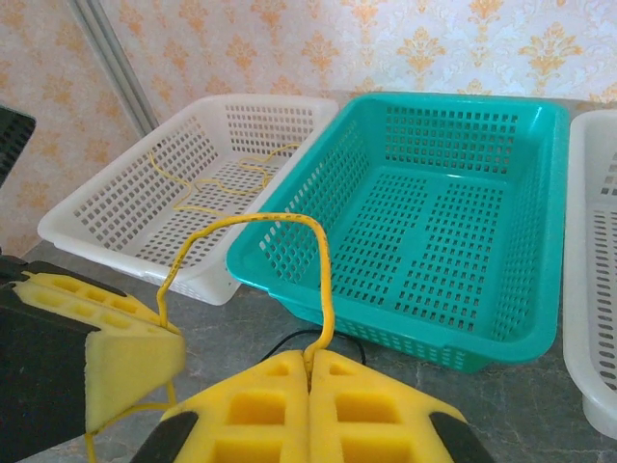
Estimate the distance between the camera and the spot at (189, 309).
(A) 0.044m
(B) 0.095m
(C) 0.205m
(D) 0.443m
D
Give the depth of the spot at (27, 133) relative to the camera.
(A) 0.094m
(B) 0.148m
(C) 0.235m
B
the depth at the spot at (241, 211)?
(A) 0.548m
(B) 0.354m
A
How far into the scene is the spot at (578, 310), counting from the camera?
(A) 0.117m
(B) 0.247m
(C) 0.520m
B
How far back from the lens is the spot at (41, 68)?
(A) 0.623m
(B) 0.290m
A
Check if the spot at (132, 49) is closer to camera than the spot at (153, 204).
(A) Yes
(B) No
B
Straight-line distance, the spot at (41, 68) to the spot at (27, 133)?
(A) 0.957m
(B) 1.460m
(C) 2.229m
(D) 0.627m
D
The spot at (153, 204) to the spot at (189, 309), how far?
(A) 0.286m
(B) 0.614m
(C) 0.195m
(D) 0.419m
C
